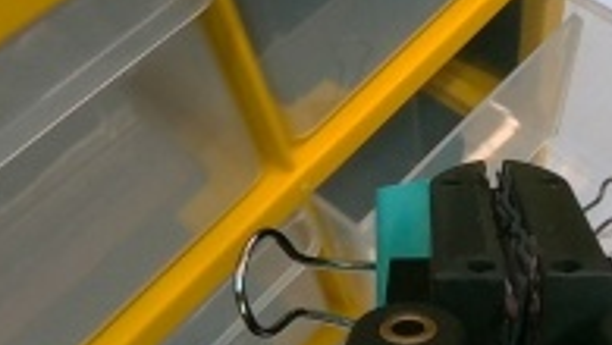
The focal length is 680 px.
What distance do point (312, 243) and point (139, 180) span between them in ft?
0.215

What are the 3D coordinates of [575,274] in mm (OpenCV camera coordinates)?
(32, 12, 76)

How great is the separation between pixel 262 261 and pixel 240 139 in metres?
0.041

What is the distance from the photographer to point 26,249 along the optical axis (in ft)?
0.480

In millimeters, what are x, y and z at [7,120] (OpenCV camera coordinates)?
(-45, -8, 115)

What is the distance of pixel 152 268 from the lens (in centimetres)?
17.6

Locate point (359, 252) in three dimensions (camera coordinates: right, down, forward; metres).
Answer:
(0.016, 0.024, 0.204)

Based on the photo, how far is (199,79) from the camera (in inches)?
6.13

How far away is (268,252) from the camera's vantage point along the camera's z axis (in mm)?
198

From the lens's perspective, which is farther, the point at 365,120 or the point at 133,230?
the point at 365,120

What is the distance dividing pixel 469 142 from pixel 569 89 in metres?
0.065

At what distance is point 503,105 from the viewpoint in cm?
22.9

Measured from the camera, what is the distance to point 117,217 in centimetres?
15.9

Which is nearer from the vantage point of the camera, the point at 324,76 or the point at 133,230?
the point at 133,230

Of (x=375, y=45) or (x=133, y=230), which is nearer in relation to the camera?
(x=133, y=230)

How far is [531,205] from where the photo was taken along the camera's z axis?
95 millimetres

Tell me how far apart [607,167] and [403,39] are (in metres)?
0.119

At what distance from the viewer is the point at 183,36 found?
14.6cm

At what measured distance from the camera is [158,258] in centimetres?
17.7

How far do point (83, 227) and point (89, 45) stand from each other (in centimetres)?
4.9

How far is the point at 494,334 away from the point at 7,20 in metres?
0.080
